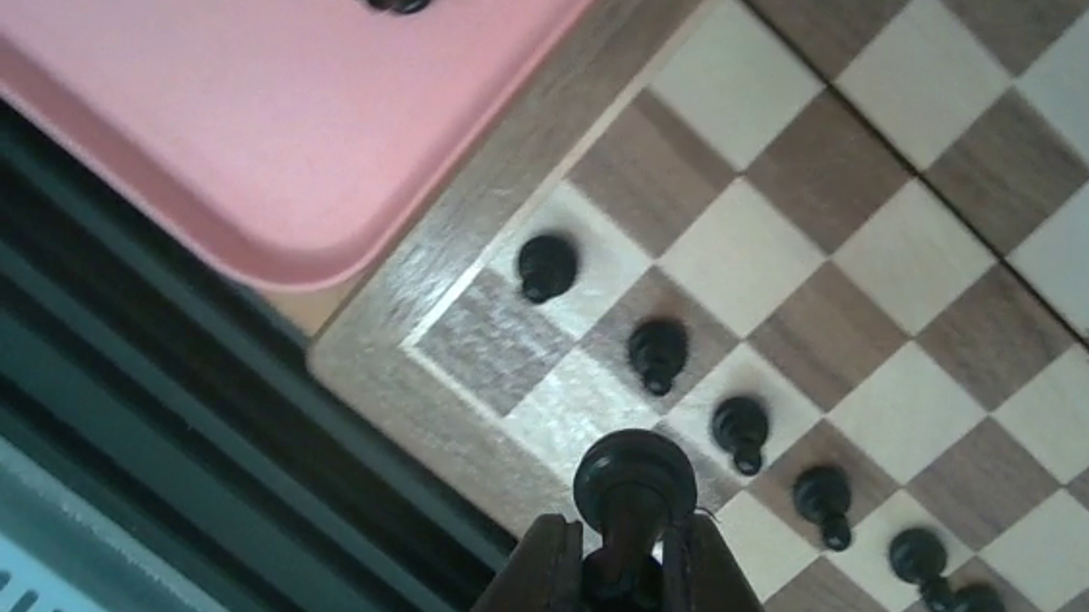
Prompt: What depth does the camera see the pink tray seen at 190,41 at?
Response: Its depth is about 0.200 meters.

Prompt: What depth does the camera see the black pawn seen at 821,489 at?
Response: Its depth is about 0.198 meters.

Prompt: I'm about to grab the black pawn seen at 821,489. How wide is it?
Response: About 0.013 meters.

Prompt: How far from the pink tray seen at 190,41 is the black pawn seen at 821,489?
Response: 0.205 meters

